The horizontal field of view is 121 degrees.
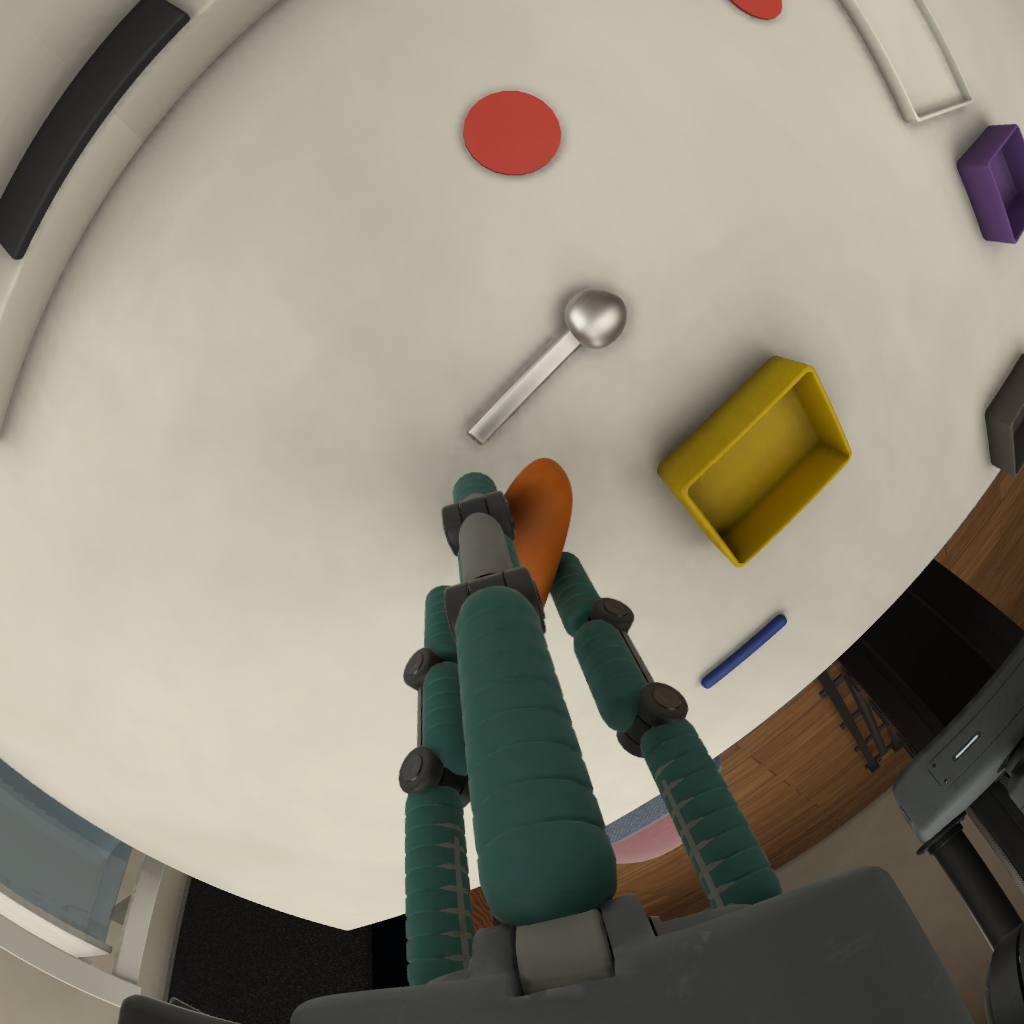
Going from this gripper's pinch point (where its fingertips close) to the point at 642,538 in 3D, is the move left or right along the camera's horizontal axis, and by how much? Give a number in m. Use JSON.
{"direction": "right", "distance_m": 0.073}

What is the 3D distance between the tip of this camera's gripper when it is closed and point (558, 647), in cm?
11.6

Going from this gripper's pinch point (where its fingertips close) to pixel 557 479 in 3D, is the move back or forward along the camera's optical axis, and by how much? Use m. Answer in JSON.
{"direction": "back", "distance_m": 0.022}

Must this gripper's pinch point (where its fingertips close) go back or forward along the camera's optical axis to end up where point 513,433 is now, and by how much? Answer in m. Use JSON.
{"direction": "forward", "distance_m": 0.038}

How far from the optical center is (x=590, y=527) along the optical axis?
0.239 meters

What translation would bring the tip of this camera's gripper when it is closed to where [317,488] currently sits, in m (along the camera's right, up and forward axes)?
(-0.084, 0.033, 0.035)

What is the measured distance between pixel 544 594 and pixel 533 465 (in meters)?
0.047

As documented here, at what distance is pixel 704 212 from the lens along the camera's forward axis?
0.178 metres

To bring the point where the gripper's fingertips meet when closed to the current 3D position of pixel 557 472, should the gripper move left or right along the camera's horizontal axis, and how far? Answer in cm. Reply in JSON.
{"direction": "right", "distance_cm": 2.0}

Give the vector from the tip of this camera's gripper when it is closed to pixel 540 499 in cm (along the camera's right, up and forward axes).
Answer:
(1.4, 2.6, -2.4)

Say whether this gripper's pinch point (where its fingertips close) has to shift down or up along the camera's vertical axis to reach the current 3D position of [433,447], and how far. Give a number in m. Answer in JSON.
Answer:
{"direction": "up", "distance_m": 0.051}

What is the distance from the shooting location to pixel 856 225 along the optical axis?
7.23 inches

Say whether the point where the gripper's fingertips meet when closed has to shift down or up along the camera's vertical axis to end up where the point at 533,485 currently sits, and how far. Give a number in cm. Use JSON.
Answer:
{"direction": "up", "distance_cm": 3.1}

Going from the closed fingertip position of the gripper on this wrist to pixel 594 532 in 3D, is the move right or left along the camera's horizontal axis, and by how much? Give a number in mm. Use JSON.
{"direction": "right", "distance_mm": 47}

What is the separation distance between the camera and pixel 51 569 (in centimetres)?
20.2

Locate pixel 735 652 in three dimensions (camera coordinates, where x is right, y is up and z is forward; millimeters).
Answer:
(152, -96, 296)

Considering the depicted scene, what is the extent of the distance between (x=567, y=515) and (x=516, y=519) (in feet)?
0.056

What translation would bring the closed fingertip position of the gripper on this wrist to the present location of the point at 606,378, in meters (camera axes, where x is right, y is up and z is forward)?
(0.047, 0.082, 0.033)

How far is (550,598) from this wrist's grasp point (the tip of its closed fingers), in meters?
0.087

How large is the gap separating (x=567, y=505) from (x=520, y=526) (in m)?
0.017
